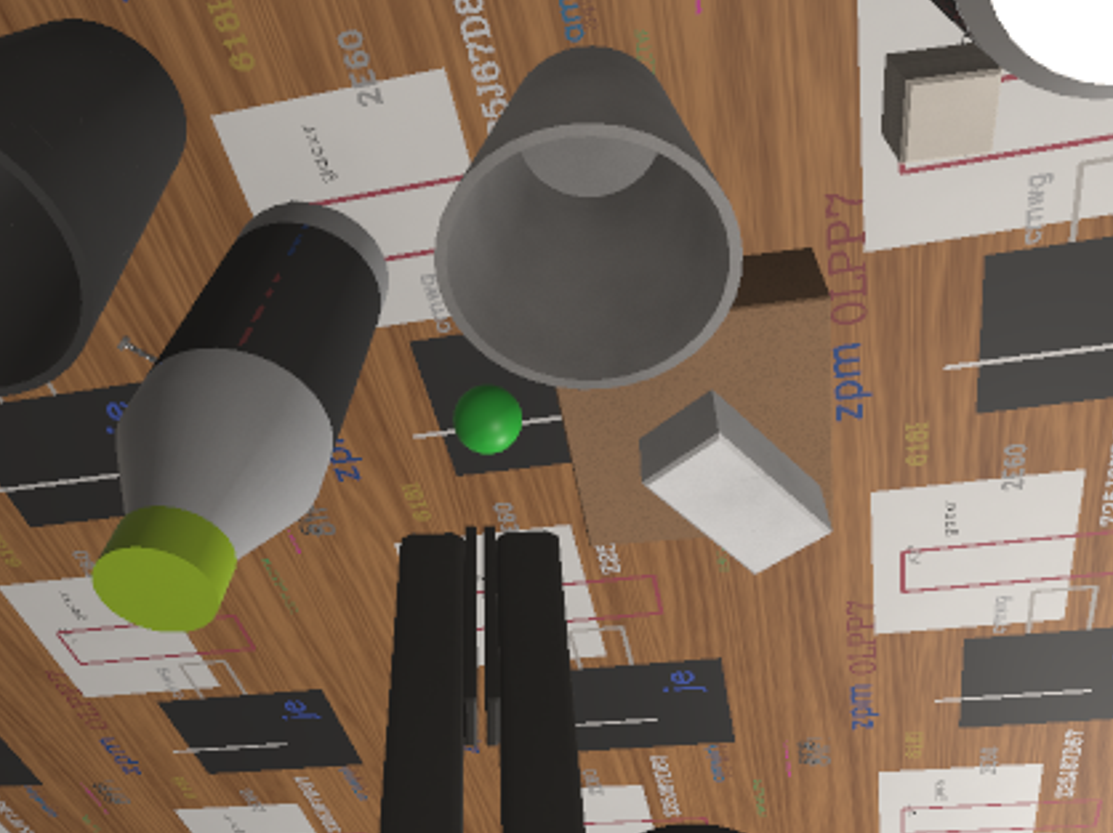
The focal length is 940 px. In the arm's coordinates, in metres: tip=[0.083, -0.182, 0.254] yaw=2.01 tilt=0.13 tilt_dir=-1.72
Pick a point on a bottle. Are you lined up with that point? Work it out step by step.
Bottle: at (240, 413)
Where the gripper would land: (542, 97)
Gap right in the image: about -0.069 m
Gap up in the image: about -0.049 m
Image right, in the arm's axes = (cos(yaw), sin(yaw)) = (cos(2.01), sin(2.01)) = (-0.425, 0.905)
Image up, in the arm's axes = (-sin(yaw), cos(yaw)) = (-0.905, -0.425)
Move = gap right * image right + gap up * image up = -0.069 * (-0.425, 0.905) + (-0.049) * (-0.905, -0.425) = (0.074, -0.042) m
Goal = tip + move = (0.083, -0.182) + (0.074, -0.042) = (0.157, -0.224) m
Distance to move = sqrt(0.074^2 + (-0.042)^2) = 0.085 m
Lined up (within 0.02 m)? 0.085 >= 0.02, so no
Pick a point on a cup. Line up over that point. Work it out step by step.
Cup: at (589, 230)
Where the gripper would land: (542, 97)
Gap right in the image: about 0.017 m
Gap up in the image: about -0.037 m
Image right, in the arm's axes = (cos(yaw), sin(yaw)) = (cos(2.01), sin(2.01)) = (-0.425, 0.905)
Image up, in the arm's axes = (-sin(yaw), cos(yaw)) = (-0.905, -0.425)
Move = gap right * image right + gap up * image up = 0.017 * (-0.425, 0.905) + (-0.037) * (-0.905, -0.425) = (0.026, 0.031) m
Goal = tip + move = (0.083, -0.182) + (0.026, 0.031) = (0.109, -0.151) m
Distance to move = sqrt(0.026^2 + 0.031^2) = 0.040 m
Lined up to begin with (within 0.02 m)? 0.040 >= 0.02, so no
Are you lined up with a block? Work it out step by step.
Block: at (941, 102)
Where the gripper would land: (542, 97)
Gap right in the image: about 0.112 m
Gap up in the image: about 0.011 m
Image right, in the arm's axes = (cos(yaw), sin(yaw)) = (cos(2.01), sin(2.01)) = (-0.425, 0.905)
Image up, in the arm's axes = (-sin(yaw), cos(yaw)) = (-0.905, -0.425)
Move = gap right * image right + gap up * image up = 0.112 * (-0.425, 0.905) + 0.011 * (-0.905, -0.425) = (-0.058, 0.097) m
Goal = tip + move = (0.083, -0.182) + (-0.058, 0.097) = (0.025, -0.085) m
Distance to move = sqrt((-0.058)^2 + 0.097^2) = 0.113 m
Lined up (within 0.02 m)? 0.113 >= 0.02, so no
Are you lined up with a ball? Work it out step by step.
Ball: at (488, 419)
Where the gripper would land: (542, 97)
Gap right in the image: about -0.015 m
Gap up in the image: about -0.116 m
Image right, in the arm's axes = (cos(yaw), sin(yaw)) = (cos(2.01), sin(2.01)) = (-0.425, 0.905)
Image up, in the arm's axes = (-sin(yaw), cos(yaw)) = (-0.905, -0.425)
Move = gap right * image right + gap up * image up = -0.015 * (-0.425, 0.905) + (-0.116) * (-0.905, -0.425) = (0.111, 0.036) m
Goal = tip + move = (0.083, -0.182) + (0.111, 0.036) = (0.194, -0.146) m
Distance to move = sqrt(0.111^2 + 0.036^2) = 0.117 m
Lined up (within 0.02 m)? 0.117 >= 0.02, so no
